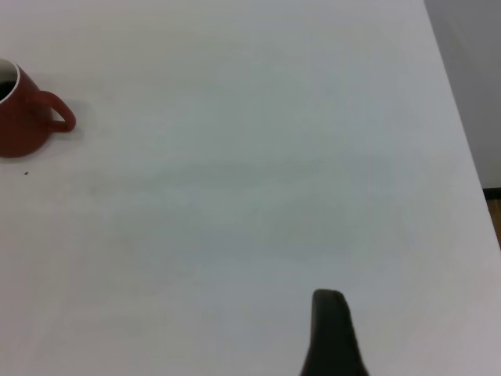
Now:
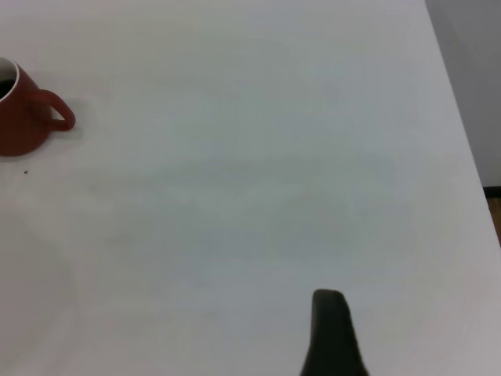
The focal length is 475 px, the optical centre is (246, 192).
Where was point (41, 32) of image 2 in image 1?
[42, 34]
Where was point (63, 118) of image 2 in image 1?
[63, 119]
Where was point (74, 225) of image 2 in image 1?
[74, 226]
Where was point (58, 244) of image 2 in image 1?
[58, 245]
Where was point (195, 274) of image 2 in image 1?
[195, 275]
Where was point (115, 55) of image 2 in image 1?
[115, 56]
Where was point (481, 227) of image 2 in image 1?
[480, 228]
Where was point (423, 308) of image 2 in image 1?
[422, 309]
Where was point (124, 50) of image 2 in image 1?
[125, 52]
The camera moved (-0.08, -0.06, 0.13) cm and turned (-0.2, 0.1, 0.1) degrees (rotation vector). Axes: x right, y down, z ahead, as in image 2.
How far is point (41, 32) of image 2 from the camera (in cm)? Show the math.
Match in image 1: (42, 34)
Lens distortion: small
Without the rotation = (42, 34) rotated by (0.2, -0.1, -0.1) degrees = (41, 32)
Disparity in x = 41 - 41 = 0 px, too small to triangulate
Depth by eye ≈ 67.0 cm
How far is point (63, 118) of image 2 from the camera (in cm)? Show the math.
Match in image 1: (63, 119)
Lens distortion: small
Without the rotation = (63, 119) rotated by (0.2, -0.1, -0.1) degrees = (62, 118)
Disparity in x = 62 - 63 = -1 px, too small to triangulate
Depth by eye ≈ 58.6 cm
